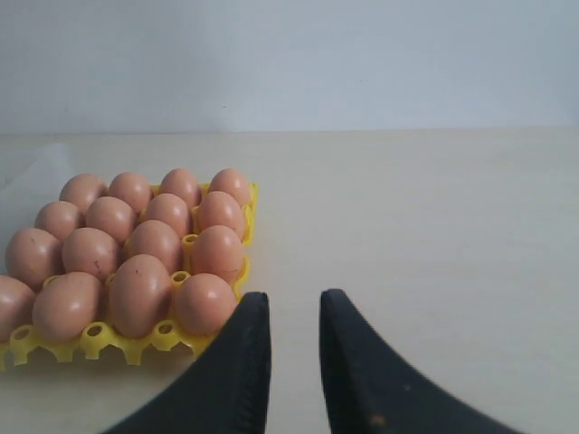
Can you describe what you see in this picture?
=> Rows of brown eggs sit in a yellow tray on the left side of a pale, mostly empty surface, with the two dark fingers of my gripper in the foreground.
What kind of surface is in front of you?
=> It is a plain, pale, smooth surface like a tabletop, with a light-colored wall or panel behind it.
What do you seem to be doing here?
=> I seem to be getting ready to handle the eggs, though my gripper isn't holding anything that I can see.
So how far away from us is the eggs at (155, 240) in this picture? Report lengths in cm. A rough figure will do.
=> I'd estimate 35 centimeters.
